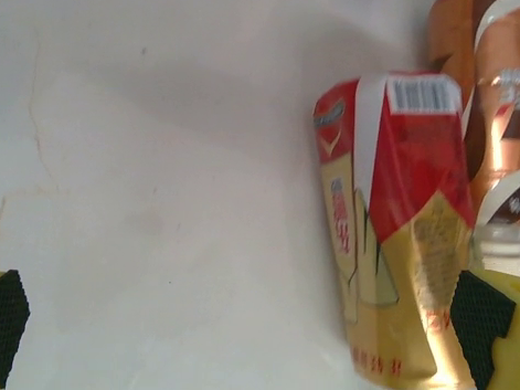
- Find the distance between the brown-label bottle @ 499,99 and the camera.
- 22.8 cm
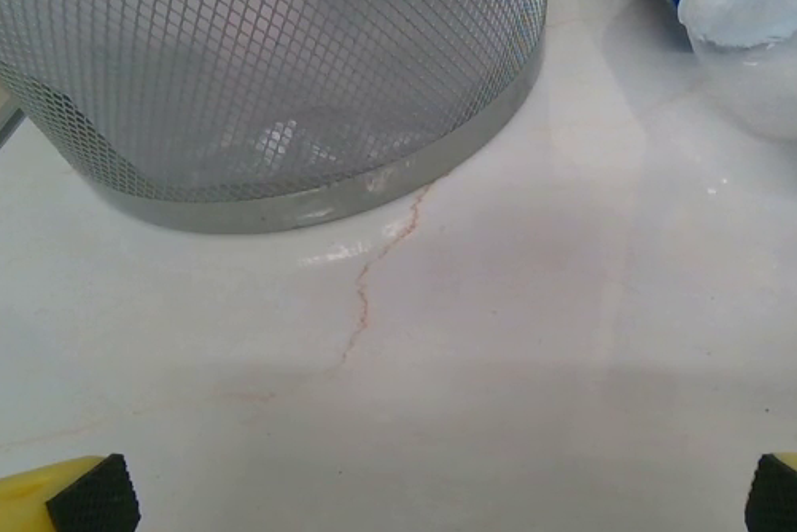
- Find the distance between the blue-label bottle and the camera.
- 18.4 cm
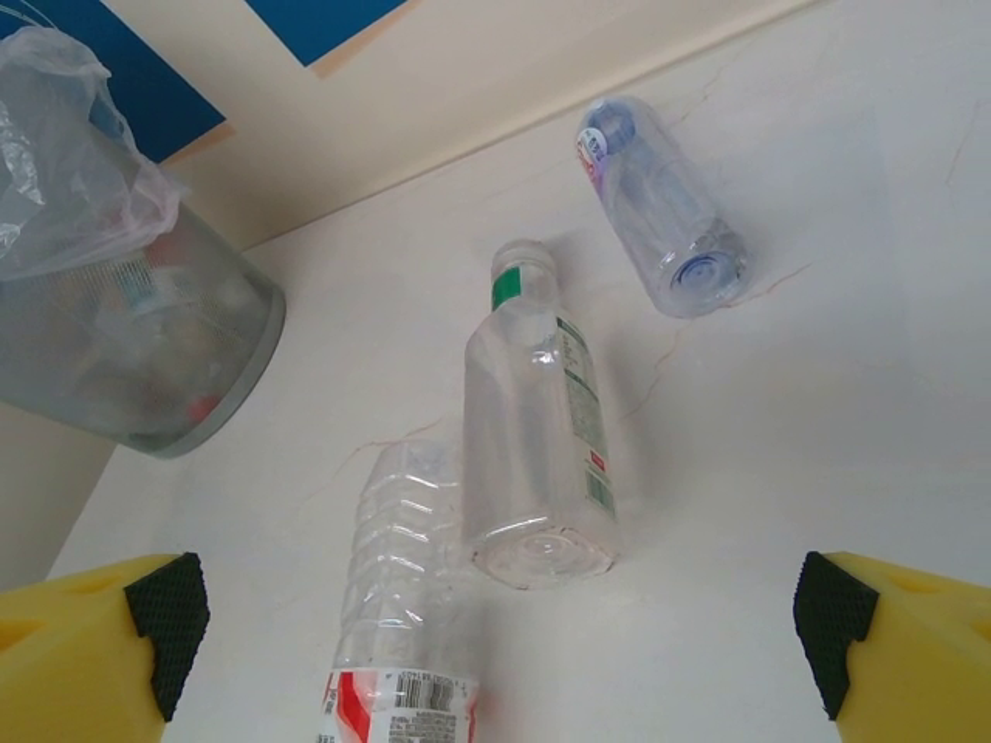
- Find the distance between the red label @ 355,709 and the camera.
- 24.1 cm
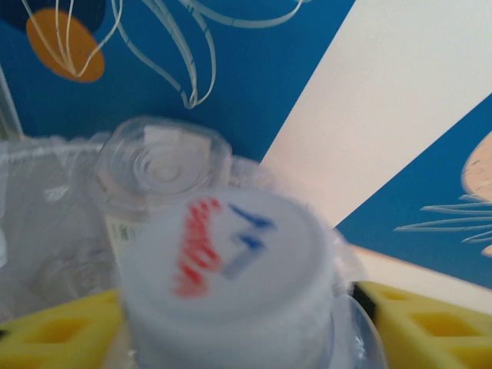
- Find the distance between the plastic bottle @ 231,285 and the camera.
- 7.3 cm
